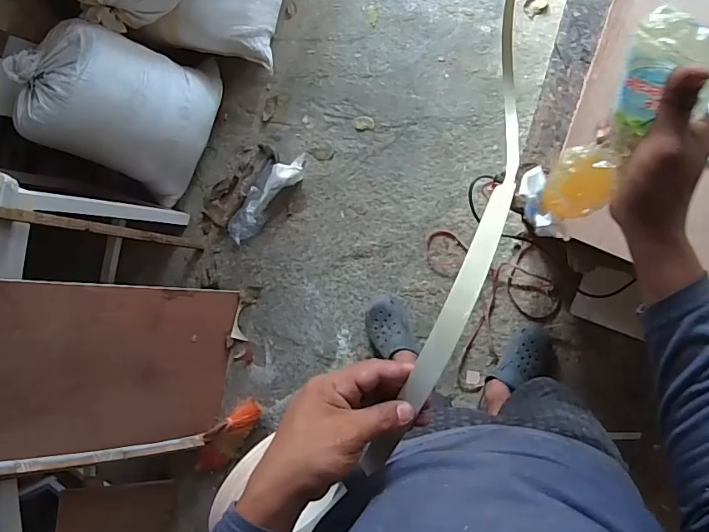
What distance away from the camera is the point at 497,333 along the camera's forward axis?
1360mm

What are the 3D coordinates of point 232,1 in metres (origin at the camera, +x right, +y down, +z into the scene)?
(-0.387, -0.779, 1.344)

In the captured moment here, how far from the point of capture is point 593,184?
348mm

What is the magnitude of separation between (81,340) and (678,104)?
4.202 ft

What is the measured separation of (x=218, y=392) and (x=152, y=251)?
0.573 metres

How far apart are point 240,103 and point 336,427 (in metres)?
1.417

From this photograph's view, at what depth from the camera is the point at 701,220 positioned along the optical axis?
1.609 ft

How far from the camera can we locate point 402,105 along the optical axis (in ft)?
4.618

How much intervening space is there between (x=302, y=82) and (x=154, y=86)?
17.87 inches

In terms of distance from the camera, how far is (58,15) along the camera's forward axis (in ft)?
4.212

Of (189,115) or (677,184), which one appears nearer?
(677,184)

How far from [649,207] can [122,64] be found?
1353mm

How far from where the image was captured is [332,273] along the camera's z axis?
1.497 m

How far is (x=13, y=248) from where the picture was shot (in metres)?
0.958

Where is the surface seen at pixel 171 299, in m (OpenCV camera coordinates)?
(-0.512, 0.086, 1.354)

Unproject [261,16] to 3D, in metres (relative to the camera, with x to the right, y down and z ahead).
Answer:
(-0.305, -0.756, 1.415)

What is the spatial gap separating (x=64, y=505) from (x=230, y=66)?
1.476m

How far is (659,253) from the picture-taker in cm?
30.3

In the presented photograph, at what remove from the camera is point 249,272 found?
1578 mm
